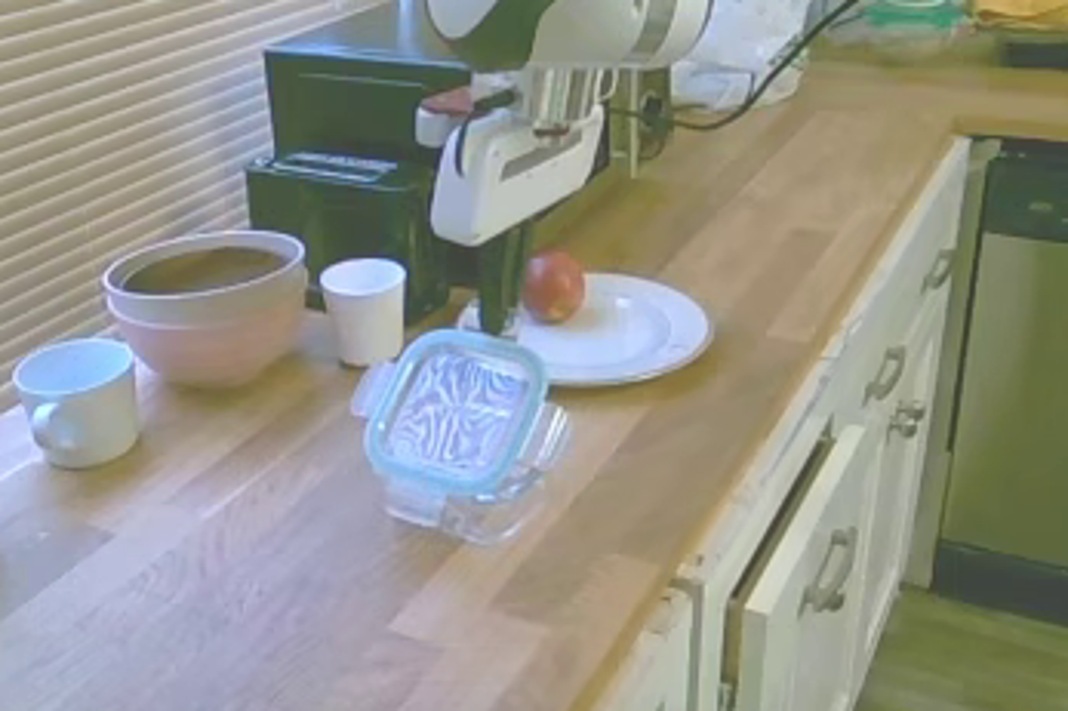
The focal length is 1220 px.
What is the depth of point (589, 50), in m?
0.72
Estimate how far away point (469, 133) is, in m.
0.79
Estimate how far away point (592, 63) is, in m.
0.73
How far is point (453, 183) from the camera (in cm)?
80.6
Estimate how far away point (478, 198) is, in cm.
80.3
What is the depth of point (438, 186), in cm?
81.2
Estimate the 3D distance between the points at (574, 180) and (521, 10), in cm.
28.5
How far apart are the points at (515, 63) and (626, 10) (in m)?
0.07
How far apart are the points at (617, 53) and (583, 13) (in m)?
0.04
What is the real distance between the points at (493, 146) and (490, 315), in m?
0.17
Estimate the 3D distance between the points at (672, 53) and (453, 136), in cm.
15.0
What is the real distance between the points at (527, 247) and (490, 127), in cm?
13.2
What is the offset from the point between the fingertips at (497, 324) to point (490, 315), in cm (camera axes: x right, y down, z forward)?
-0.5, -0.7, -1.2
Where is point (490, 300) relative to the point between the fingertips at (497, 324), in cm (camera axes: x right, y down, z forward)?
-0.6, -1.8, -1.9
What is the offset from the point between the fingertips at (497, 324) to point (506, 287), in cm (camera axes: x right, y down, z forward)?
0.5, -2.7, -3.3
